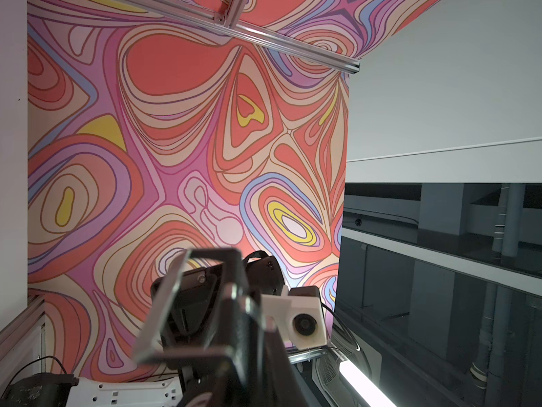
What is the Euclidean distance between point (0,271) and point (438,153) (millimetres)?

2171 mm.

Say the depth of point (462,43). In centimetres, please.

145.1 cm.

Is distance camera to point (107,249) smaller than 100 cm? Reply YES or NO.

YES.

